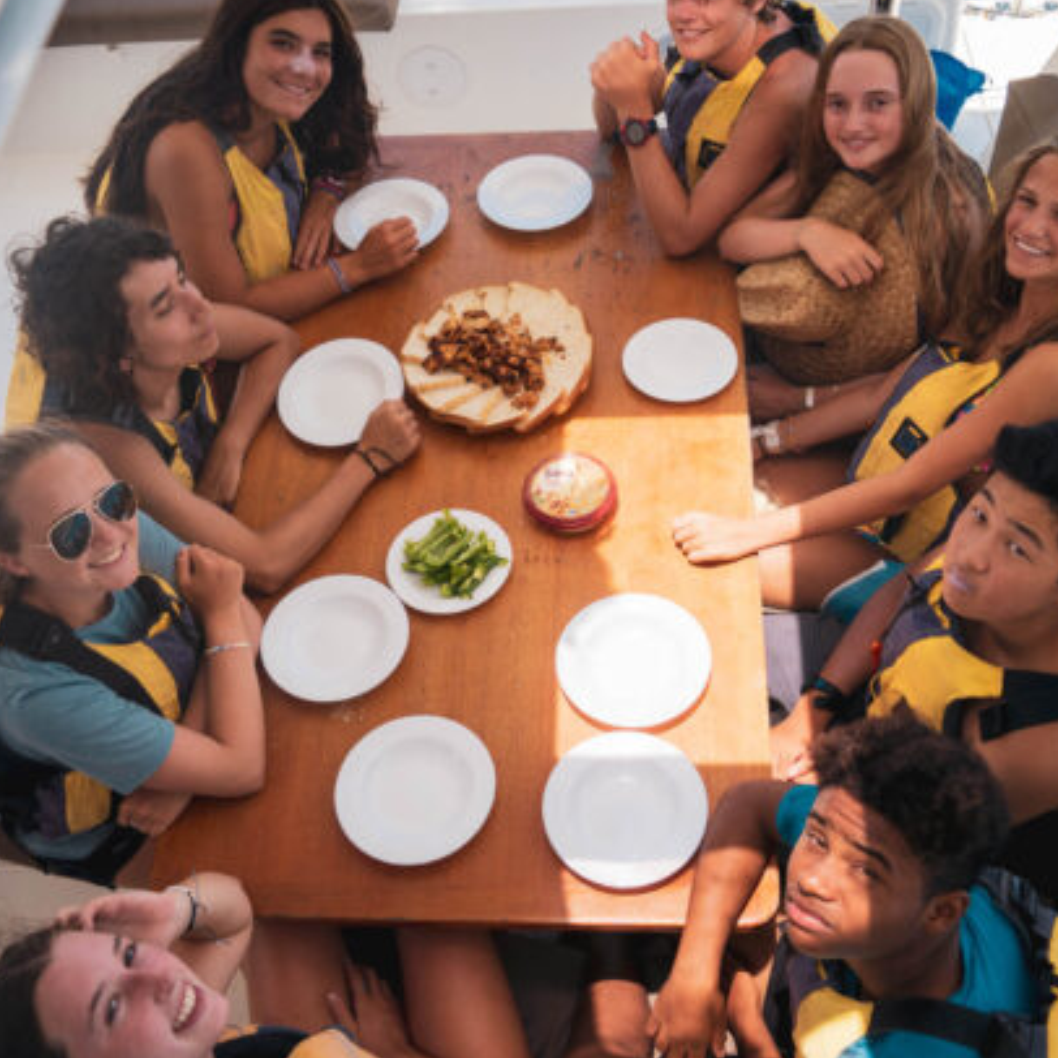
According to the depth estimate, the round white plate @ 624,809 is 195 cm from the camera.
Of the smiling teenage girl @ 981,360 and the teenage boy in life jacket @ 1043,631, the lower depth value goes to the teenage boy in life jacket.
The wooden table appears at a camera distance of 220 cm.
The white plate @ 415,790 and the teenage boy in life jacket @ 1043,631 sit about 96 cm from each other.
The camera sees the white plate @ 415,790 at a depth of 198 cm.
